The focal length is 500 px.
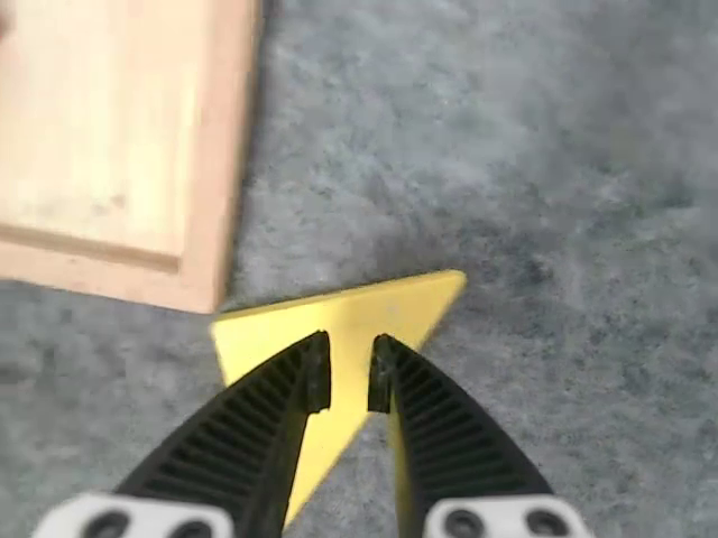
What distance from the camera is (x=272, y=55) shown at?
0.132m

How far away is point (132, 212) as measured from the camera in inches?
5.39

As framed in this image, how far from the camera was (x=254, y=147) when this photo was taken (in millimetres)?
136

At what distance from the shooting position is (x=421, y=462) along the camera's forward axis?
87mm

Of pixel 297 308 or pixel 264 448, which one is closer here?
pixel 264 448

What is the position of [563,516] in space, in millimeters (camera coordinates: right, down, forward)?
(28, 36, 73)

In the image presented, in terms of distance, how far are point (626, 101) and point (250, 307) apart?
118 mm

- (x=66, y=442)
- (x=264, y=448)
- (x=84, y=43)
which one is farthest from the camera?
(x=66, y=442)

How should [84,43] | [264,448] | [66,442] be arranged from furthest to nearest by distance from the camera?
[66,442] → [84,43] → [264,448]

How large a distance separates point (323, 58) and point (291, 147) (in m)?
0.024

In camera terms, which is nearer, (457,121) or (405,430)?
(405,430)

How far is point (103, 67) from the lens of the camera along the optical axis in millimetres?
130

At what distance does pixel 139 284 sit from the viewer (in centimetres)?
13.4

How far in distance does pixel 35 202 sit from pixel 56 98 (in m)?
0.028

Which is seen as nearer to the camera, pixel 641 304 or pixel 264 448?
pixel 264 448

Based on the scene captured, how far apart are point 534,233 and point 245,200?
0.081 meters

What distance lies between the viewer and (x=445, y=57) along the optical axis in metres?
0.133

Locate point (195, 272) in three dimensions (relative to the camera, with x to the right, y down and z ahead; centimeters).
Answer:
(-4.6, 0.1, 13.3)

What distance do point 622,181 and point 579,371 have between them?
2.21 inches

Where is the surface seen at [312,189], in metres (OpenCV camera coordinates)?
(-0.016, -0.022, 0.139)

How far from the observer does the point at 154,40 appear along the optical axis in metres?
0.129

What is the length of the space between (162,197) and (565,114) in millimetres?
111

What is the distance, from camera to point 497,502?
0.075 meters
